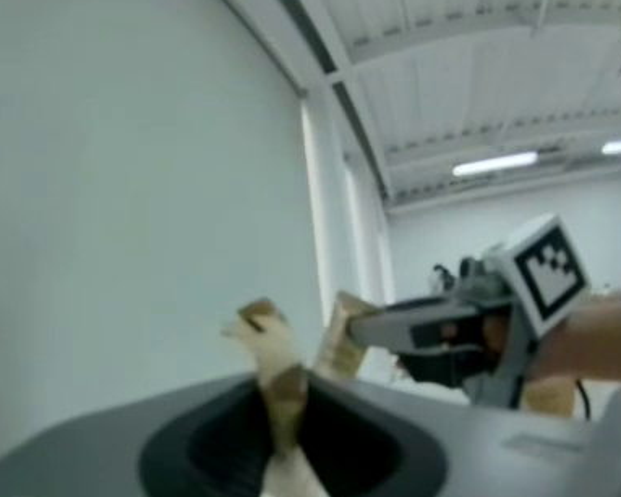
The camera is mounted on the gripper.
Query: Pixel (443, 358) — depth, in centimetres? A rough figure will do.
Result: 20 centimetres.
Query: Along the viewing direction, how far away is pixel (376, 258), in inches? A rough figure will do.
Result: 84 inches.
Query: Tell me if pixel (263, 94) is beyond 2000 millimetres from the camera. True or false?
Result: False.
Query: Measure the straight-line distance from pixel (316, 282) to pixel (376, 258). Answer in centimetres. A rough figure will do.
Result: 108 centimetres.
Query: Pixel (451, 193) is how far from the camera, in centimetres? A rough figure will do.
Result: 375 centimetres.
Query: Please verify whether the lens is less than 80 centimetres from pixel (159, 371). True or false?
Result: True.
